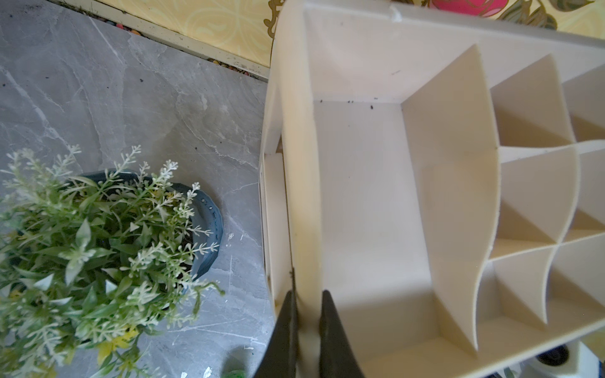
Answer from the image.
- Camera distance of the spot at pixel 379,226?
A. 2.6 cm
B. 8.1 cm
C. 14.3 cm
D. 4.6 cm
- C
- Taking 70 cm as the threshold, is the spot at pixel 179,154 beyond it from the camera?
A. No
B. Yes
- A
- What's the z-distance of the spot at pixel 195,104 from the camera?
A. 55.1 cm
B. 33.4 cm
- B
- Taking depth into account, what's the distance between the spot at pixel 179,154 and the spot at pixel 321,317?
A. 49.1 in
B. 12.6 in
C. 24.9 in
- B
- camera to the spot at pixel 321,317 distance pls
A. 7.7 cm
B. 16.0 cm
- A
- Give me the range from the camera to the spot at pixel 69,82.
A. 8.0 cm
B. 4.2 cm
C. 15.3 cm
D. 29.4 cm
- D
